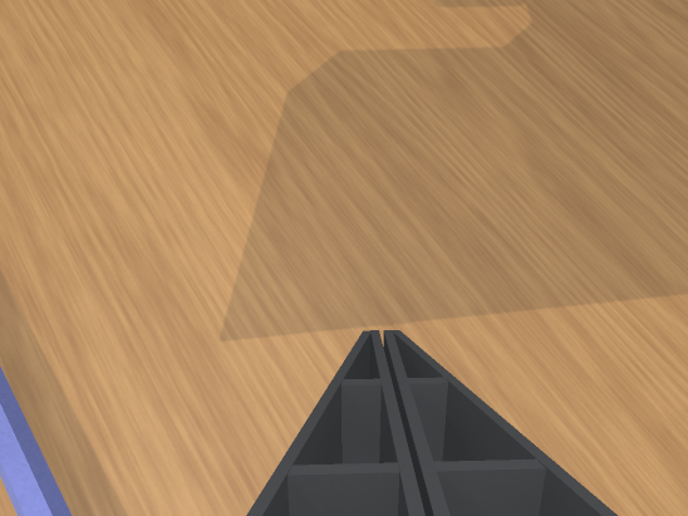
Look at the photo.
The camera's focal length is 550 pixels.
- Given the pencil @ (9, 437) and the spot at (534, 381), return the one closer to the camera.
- The pencil @ (9, 437)
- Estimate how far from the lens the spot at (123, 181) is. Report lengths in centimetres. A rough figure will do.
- About 14 centimetres
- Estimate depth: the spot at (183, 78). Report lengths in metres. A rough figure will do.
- About 0.16 metres
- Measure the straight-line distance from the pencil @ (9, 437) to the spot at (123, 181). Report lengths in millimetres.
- About 67 millimetres
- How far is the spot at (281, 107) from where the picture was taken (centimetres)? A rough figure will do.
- About 16 centimetres
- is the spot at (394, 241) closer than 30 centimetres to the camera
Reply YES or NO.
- YES
